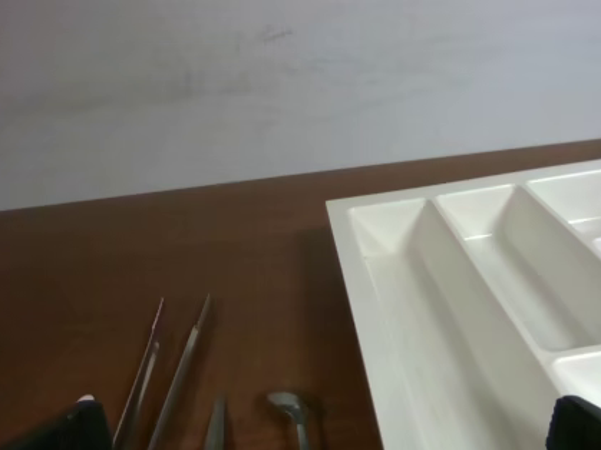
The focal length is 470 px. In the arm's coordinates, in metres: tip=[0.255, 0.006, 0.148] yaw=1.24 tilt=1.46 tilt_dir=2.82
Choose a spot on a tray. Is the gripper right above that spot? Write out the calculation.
Tray: pixel (542, 231)
Where the gripper would land: below the picture
Gap right in the picture ≈ 0.161 m
Gap up in the picture ≈ 0.275 m
Picture right, in the arm's axes = (cos(yaw), sin(yaw)) = (cos(1.24), sin(1.24)) = (0.325, 0.946)
Picture up, in the arm's axes = (-sin(yaw), cos(yaw)) = (-0.946, 0.325)
Move = gap right × picture right + gap up × picture up = 0.161 × (0.325, 0.946) + 0.275 × (-0.946, 0.325) = (-0.208, 0.242) m
New position = tip + move = (0.255, 0.006) + (-0.208, 0.242) = (0.047, 0.248) m
Length of the move = √((-0.208)² + 0.242²) = 0.319 m
Lined up (within 0.02 m)? 0.319 ≥ 0.02, so no
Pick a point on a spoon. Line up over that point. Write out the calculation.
Spoon: pixel (284, 400)
Where the gripper would land: below the picture
Gap right in the picture ≈ -0.047 m
Gap up in the picture ≈ 0.141 m
Picture right, in the arm's axes = (cos(yaw), sin(yaw)) = (cos(1.24), sin(1.24)) = (0.325, 0.946)
Picture up, in the arm's axes = (-sin(yaw), cos(yaw)) = (-0.946, 0.325)
Move = gap right × picture right + gap up × picture up = -0.047 × (0.325, 0.946) + 0.141 × (-0.946, 0.325) = (-0.149, 0.001) m
New position = tip + move = (0.255, 0.006) + (-0.149, 0.001) = (0.106, 0.007) m
Length of the move = √((-0.149)² + 0.001²) = 0.149 m
Already lined up (within 0.02 m)? 0.149 ≥ 0.02, so no
